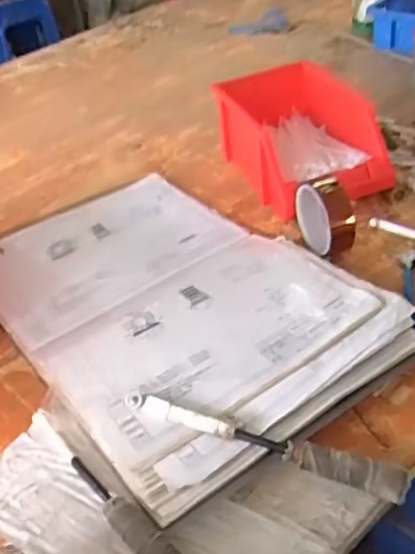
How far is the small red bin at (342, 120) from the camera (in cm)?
89.5
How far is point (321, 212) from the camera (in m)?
0.754
